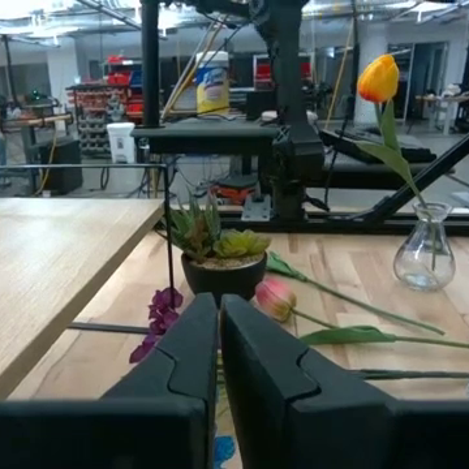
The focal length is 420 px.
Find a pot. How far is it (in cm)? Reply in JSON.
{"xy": [235, 280], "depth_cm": 49.0}
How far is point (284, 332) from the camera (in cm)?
8.1
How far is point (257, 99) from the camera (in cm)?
135.1
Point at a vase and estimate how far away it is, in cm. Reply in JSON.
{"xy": [424, 262], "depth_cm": 52.3}
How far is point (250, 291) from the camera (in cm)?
50.0
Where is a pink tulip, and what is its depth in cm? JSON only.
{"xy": [275, 295], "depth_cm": 46.5}
